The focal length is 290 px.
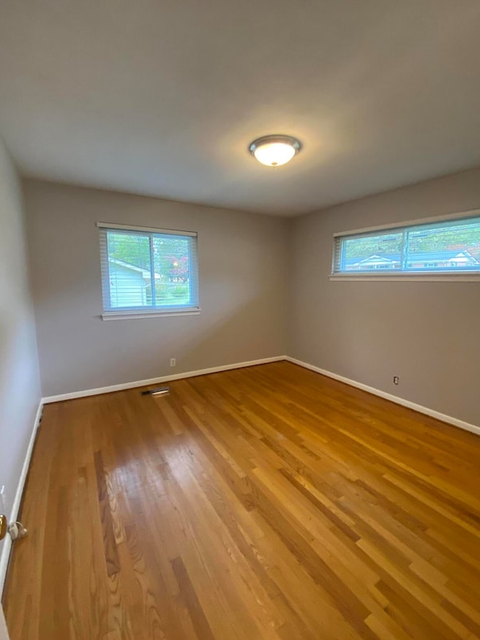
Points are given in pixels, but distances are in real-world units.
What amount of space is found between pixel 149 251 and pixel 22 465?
2481 mm

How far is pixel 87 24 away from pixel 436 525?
2988 millimetres

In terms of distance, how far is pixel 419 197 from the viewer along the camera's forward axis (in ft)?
9.49

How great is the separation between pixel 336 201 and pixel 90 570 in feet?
13.2

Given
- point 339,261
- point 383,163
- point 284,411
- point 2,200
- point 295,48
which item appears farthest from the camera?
point 339,261

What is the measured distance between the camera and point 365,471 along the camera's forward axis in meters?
2.11

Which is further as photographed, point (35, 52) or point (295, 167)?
point (295, 167)

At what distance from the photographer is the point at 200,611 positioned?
1.24 metres

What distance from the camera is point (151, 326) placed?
12.2 ft

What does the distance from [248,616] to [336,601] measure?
39 cm

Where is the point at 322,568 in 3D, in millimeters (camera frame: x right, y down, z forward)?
(404, 1215, 1411)

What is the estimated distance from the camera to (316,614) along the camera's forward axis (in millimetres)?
1218

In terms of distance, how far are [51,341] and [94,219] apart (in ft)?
4.75

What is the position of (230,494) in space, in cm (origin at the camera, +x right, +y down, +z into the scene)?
(-6, 114, 188)

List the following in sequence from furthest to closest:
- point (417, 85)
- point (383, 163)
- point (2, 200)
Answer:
1. point (383, 163)
2. point (2, 200)
3. point (417, 85)

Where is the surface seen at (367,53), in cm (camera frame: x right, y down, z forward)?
(58, -120, 127)

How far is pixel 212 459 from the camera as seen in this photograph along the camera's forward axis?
2.25m

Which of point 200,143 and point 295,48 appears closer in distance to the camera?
point 295,48

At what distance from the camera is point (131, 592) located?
1.30 m

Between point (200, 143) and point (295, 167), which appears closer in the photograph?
point (200, 143)

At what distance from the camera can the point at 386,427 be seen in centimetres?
270

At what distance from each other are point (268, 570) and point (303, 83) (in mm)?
2452

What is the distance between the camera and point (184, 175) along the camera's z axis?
9.00ft
